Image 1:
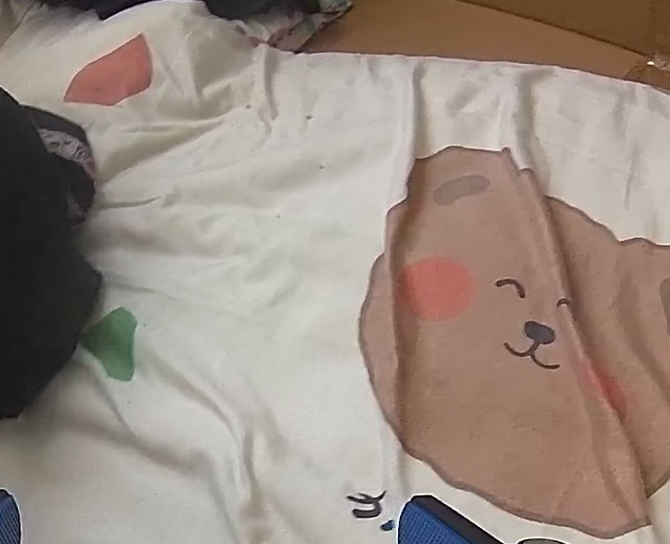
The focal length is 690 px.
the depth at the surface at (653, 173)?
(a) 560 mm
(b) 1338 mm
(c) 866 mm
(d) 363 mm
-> d
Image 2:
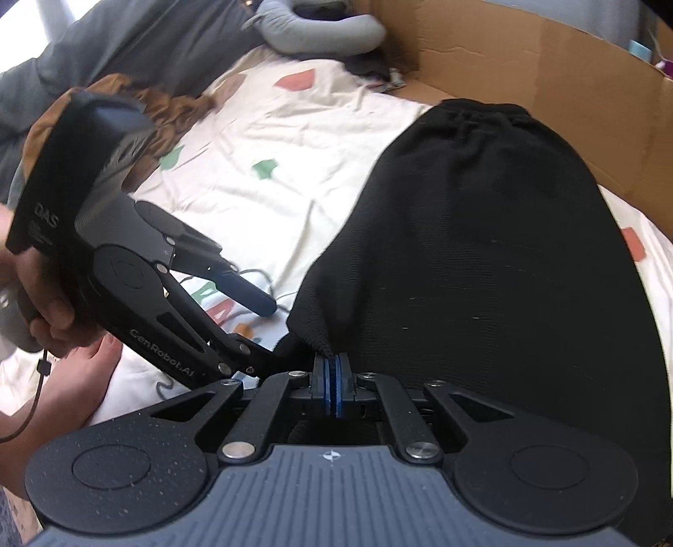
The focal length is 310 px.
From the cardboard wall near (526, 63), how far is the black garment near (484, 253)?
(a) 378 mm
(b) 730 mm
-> a
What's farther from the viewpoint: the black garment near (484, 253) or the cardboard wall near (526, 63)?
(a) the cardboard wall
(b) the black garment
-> a
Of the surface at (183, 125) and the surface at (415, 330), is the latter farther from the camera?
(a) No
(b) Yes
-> a
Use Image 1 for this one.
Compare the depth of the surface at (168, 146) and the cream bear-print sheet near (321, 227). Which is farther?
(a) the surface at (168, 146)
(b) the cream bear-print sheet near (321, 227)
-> a
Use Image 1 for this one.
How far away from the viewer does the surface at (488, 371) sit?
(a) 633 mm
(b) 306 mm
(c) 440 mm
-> b
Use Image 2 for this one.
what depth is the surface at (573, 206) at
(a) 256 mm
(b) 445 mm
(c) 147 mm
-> a
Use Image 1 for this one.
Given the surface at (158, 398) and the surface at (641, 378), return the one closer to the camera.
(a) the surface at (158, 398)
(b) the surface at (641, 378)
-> b
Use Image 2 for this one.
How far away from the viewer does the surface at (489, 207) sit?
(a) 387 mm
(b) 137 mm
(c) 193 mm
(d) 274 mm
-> d
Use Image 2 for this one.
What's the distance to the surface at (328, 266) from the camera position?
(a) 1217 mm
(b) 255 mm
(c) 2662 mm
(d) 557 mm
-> b
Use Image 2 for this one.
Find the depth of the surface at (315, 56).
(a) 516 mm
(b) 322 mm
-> a
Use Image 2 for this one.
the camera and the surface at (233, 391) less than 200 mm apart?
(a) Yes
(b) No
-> a
